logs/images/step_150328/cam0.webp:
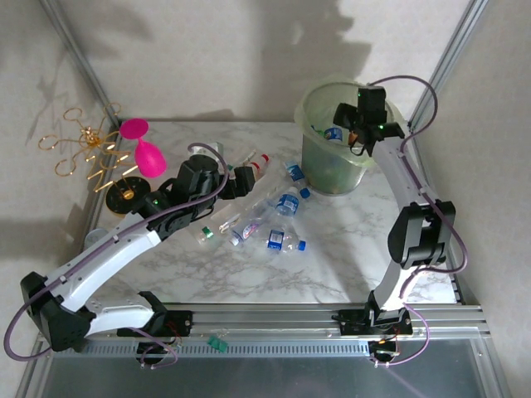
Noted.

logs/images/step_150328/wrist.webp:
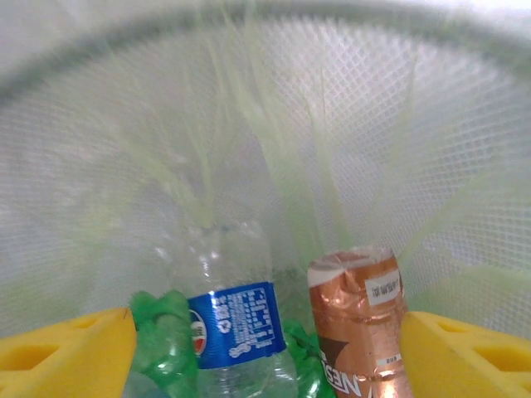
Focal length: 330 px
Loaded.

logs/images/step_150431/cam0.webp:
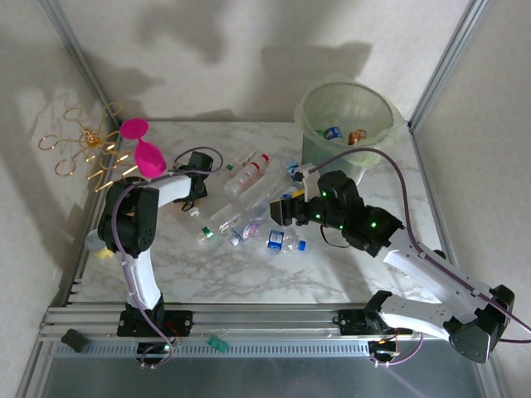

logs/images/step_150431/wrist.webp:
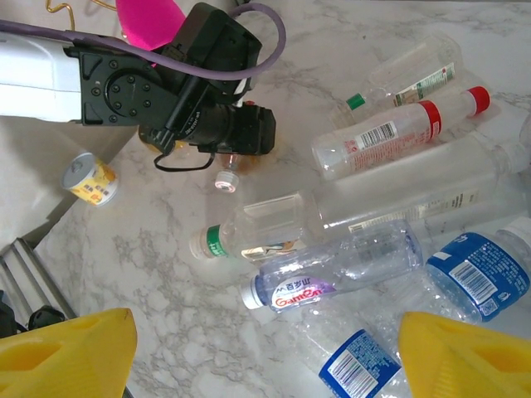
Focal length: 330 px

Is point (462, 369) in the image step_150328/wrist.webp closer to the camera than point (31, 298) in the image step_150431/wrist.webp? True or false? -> true
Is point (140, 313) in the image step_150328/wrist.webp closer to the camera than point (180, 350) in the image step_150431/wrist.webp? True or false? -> true
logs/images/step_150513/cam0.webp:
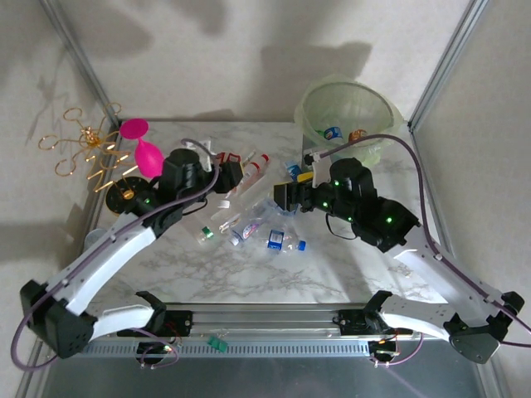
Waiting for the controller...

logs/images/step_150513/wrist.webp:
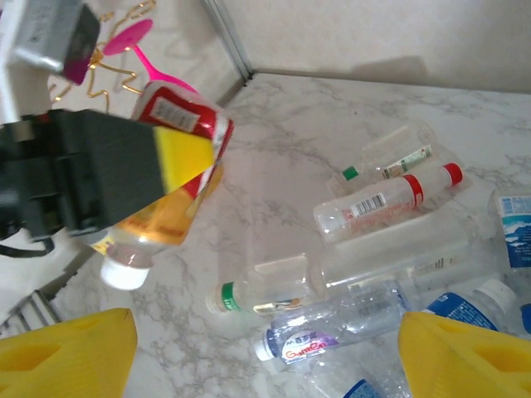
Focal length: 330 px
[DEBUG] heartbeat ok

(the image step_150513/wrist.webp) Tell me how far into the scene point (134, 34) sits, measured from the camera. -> 403 millimeters
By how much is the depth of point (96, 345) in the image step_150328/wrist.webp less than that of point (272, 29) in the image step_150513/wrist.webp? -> 661 millimeters
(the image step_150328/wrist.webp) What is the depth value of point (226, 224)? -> 225 millimeters
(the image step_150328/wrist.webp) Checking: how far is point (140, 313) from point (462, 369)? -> 194 millimeters
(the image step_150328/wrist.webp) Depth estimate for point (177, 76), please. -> 150 millimeters
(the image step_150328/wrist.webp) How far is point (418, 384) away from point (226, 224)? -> 159 millimeters
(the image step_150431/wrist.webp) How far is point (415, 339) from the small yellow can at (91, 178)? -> 571 millimeters
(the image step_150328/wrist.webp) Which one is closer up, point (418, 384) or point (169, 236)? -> point (418, 384)
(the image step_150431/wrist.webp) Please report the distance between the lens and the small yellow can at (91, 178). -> 544 millimeters
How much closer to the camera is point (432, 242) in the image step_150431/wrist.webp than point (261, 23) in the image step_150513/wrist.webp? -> 404 millimeters
